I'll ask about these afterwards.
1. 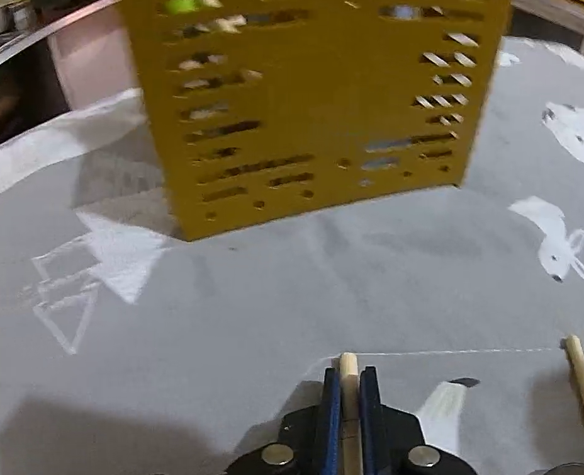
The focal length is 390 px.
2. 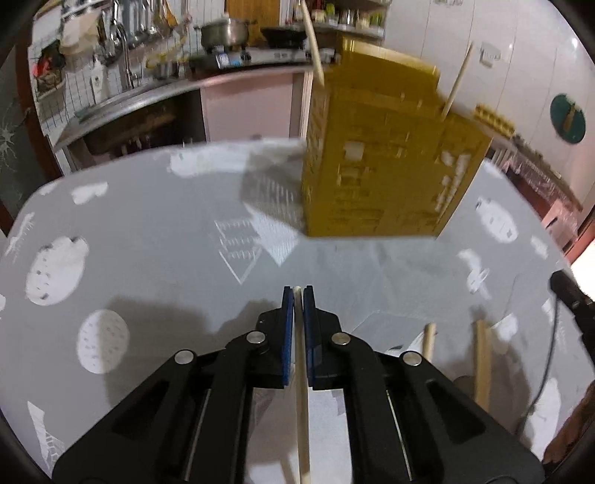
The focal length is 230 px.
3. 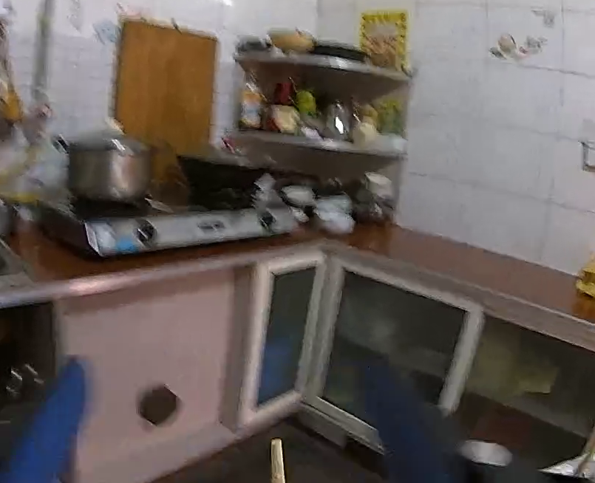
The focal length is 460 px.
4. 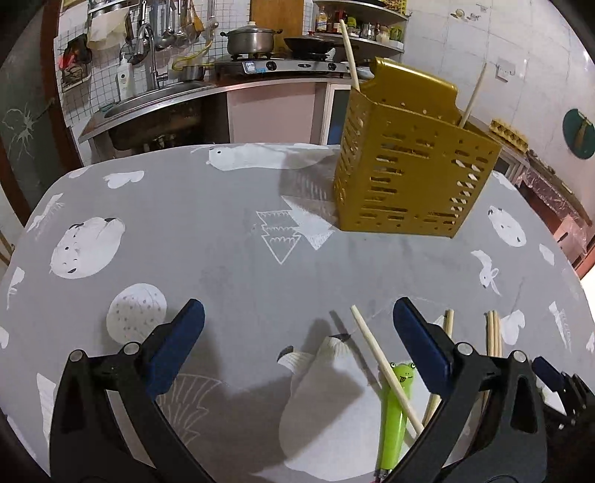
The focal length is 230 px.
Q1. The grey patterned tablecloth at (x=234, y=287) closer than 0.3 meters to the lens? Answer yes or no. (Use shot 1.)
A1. Yes

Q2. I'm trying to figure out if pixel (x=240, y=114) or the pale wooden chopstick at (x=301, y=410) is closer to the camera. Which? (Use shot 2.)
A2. Going with the pale wooden chopstick at (x=301, y=410).

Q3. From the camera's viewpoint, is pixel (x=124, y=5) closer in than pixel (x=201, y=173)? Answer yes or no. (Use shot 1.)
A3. Yes

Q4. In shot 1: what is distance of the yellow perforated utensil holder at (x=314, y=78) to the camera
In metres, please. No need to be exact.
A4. The yellow perforated utensil holder at (x=314, y=78) sits about 0.14 meters away.

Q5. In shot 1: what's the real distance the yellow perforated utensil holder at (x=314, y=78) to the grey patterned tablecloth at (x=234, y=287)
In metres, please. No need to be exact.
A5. Just about 0.09 meters.

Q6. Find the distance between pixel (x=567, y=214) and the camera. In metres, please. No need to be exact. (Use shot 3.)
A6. Its depth is about 1.51 meters.

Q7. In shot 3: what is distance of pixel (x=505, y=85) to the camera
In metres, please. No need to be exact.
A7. I'd estimate 1.60 meters.

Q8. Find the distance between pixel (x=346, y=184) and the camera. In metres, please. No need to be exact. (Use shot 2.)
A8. The depth is 0.17 meters.

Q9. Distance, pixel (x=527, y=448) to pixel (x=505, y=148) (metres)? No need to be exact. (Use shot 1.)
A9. Just about 0.19 meters.

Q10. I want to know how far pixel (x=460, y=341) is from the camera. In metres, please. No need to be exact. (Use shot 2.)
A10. Looks like 0.15 meters.

